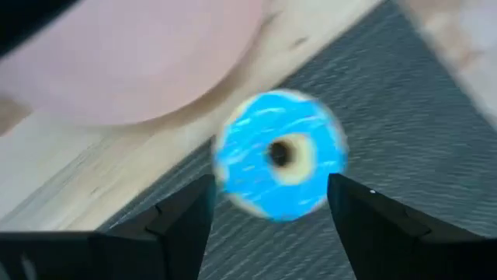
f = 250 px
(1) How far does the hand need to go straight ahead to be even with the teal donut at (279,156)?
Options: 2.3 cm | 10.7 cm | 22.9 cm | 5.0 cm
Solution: 5.0 cm
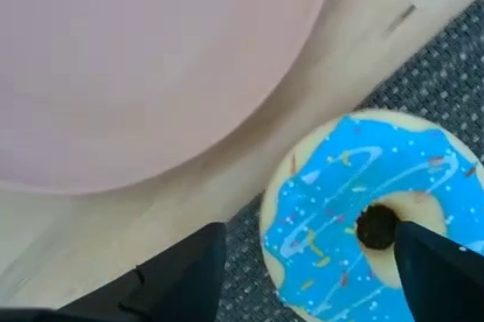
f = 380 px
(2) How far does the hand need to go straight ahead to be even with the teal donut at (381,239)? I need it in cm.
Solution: 1.4 cm
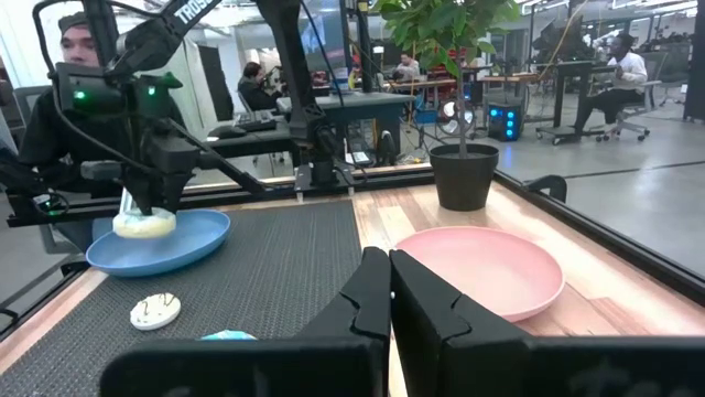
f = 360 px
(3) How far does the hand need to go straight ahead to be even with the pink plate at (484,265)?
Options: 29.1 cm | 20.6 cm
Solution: 29.1 cm
